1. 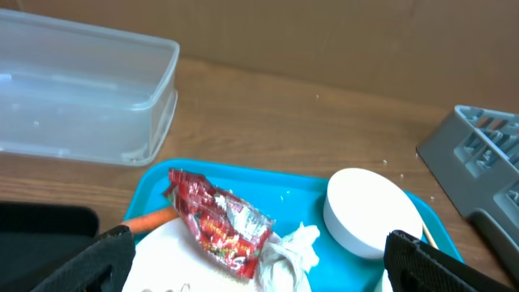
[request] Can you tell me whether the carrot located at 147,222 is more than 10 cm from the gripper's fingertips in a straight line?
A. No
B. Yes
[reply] B
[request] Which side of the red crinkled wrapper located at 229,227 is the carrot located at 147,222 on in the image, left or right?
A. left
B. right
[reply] A
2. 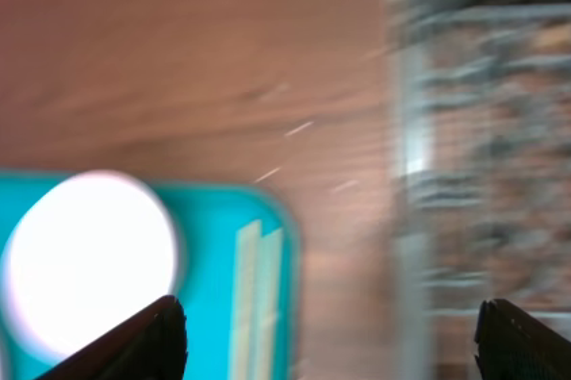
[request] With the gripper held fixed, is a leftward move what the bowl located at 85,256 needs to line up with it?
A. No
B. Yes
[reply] A
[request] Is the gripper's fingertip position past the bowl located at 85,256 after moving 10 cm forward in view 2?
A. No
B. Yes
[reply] A
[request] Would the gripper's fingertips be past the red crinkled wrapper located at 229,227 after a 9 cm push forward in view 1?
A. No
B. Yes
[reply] A
